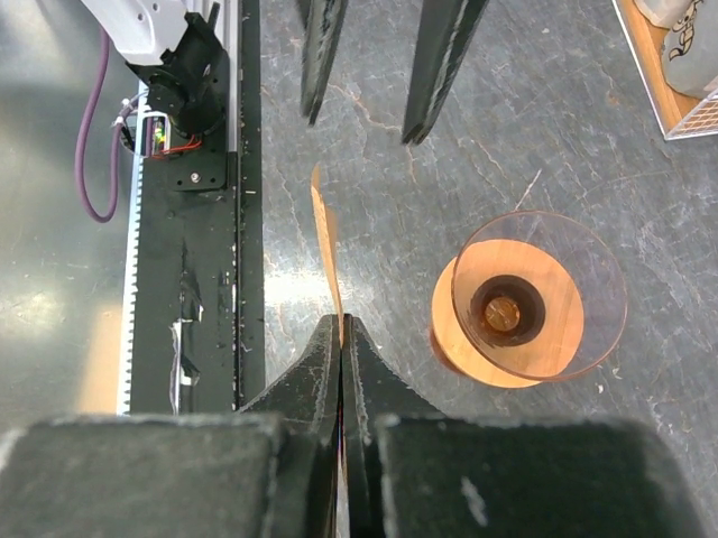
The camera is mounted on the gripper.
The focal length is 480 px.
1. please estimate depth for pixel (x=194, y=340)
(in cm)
52.6 cm
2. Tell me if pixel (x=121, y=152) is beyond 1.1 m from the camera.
No
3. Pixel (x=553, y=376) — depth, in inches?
14.5 in
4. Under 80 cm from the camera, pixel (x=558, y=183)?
Yes
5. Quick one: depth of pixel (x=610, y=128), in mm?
591 mm
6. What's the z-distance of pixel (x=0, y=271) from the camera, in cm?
55.2 cm
